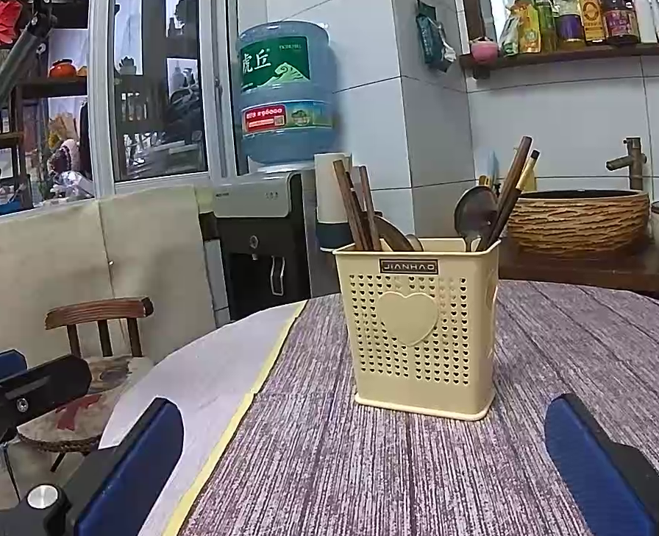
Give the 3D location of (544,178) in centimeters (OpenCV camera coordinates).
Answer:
(65.8, -27.8, 126.3)

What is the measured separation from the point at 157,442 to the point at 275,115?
1086 millimetres

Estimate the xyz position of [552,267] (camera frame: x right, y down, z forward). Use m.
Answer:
(0.471, -0.001, 0.877)

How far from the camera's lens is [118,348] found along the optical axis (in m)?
0.962

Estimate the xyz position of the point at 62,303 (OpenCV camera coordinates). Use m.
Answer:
(-0.643, 0.084, 0.948)

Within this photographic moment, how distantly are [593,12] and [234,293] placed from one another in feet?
4.317

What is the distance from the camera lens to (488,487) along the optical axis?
0.919 feet

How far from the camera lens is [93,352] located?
3.129 ft

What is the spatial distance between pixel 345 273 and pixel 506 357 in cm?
23.0

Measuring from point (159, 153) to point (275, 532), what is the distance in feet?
3.844

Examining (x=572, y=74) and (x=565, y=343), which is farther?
(x=572, y=74)

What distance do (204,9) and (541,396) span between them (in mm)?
1365

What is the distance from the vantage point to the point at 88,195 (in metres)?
1.058

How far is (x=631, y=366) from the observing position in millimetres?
407

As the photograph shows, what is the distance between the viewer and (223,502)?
299mm

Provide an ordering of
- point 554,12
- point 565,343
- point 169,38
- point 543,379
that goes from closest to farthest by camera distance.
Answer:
point 543,379 → point 565,343 → point 554,12 → point 169,38

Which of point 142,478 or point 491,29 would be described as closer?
point 142,478

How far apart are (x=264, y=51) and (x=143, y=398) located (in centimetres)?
91.0

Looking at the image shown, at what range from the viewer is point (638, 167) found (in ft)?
3.264

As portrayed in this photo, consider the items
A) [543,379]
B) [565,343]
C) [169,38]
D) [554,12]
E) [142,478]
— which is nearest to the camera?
[142,478]

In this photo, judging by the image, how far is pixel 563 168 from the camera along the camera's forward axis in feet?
3.994

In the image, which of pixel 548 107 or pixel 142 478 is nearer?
pixel 142 478

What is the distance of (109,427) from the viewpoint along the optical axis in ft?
1.360
